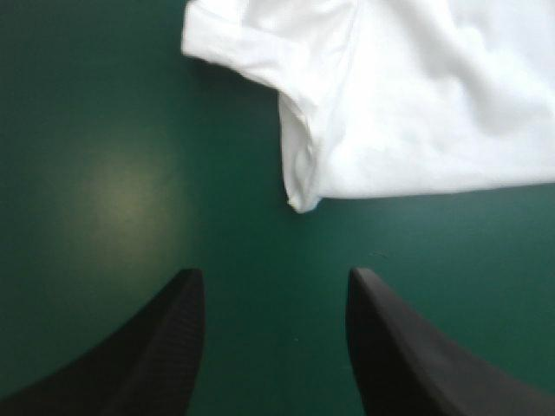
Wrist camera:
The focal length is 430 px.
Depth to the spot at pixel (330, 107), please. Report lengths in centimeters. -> About 19.5 cm.
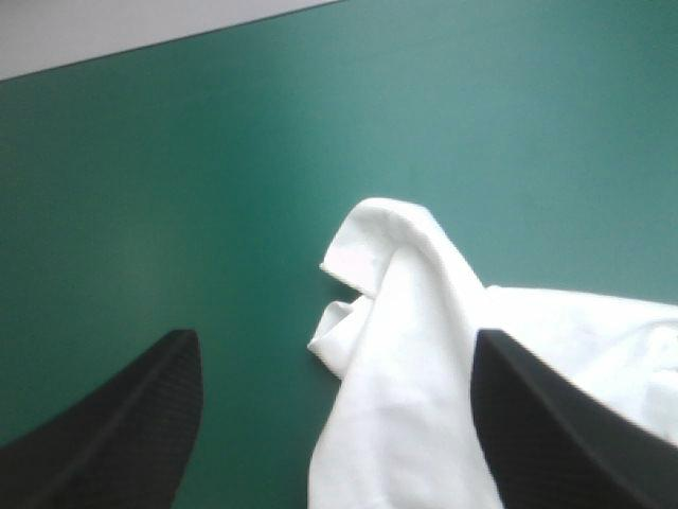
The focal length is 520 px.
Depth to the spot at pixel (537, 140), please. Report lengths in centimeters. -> About 28.4 cm.
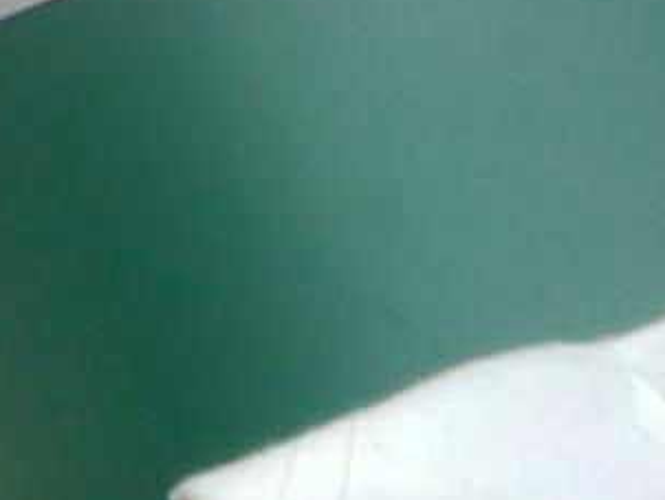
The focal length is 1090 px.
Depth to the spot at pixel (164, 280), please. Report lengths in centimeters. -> About 47.1 cm.
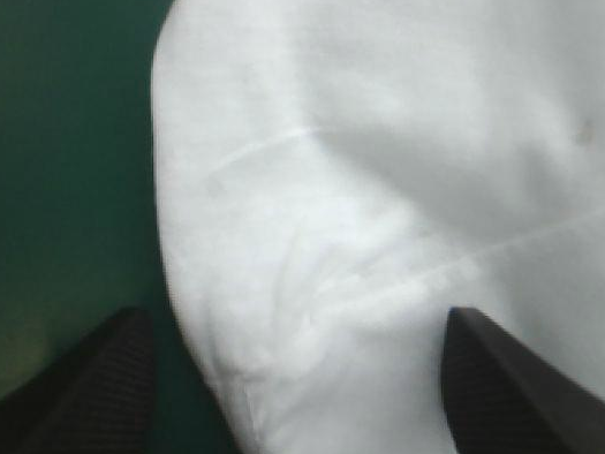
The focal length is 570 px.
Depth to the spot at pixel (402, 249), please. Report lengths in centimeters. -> About 13.9 cm.
